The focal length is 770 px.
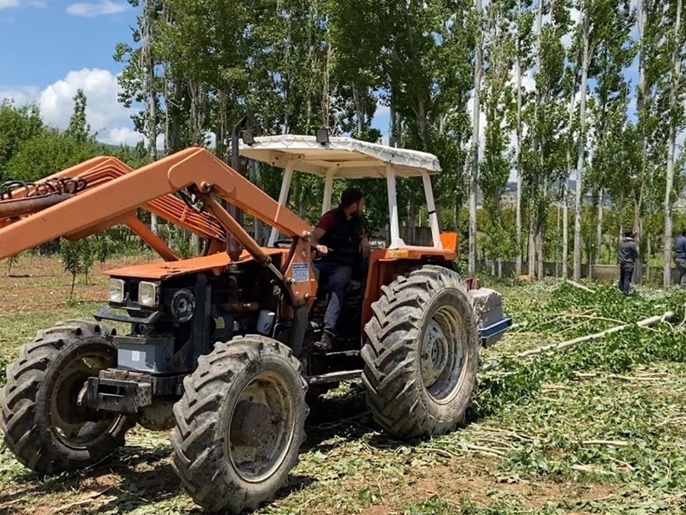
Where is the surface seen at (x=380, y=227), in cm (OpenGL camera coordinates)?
(41, 33, -845)

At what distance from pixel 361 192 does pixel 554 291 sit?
1386cm

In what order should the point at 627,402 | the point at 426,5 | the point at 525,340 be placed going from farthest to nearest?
the point at 426,5, the point at 525,340, the point at 627,402

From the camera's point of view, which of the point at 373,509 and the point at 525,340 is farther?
the point at 525,340

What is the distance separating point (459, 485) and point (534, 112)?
25878 mm

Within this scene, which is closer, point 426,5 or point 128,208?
point 128,208

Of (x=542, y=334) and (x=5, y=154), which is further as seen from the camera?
(x=5, y=154)

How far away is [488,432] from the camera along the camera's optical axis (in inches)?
271

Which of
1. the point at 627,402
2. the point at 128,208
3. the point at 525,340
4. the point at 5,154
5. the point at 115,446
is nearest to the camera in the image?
the point at 128,208

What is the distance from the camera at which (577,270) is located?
28.2m

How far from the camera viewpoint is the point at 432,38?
2520 cm

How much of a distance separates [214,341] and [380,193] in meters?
2.75

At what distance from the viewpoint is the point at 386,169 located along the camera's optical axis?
23.4ft

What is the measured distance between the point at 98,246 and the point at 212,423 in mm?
16596

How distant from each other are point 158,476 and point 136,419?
1.76 ft

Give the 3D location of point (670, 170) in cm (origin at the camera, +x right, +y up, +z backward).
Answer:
(1155, 305, -2718)

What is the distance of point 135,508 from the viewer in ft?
16.8

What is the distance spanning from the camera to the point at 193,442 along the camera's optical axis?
15.3 ft

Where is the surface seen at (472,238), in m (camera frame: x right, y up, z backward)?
(4.65, 0.68, -27.54)

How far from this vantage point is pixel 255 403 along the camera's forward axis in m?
5.20

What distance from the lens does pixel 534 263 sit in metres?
32.0

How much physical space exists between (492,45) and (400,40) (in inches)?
216

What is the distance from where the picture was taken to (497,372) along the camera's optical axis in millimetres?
9124
